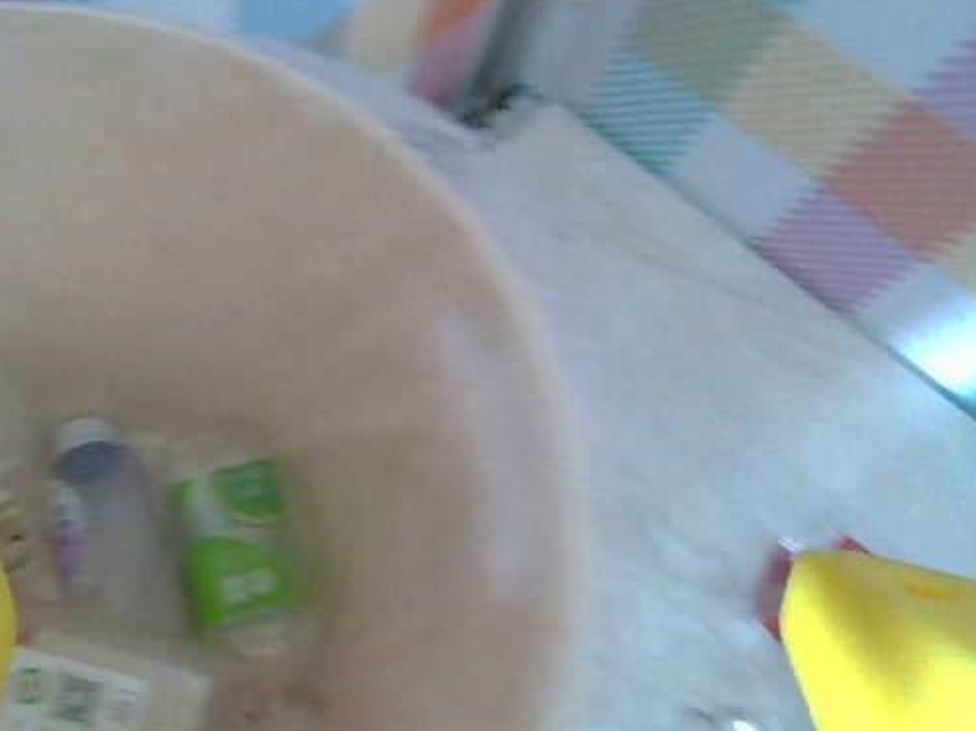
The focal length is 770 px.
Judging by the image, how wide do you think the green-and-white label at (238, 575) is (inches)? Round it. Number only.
2
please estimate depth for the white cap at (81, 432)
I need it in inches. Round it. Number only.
15
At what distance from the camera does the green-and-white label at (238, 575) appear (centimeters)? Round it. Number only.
37
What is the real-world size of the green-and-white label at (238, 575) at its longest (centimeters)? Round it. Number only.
7
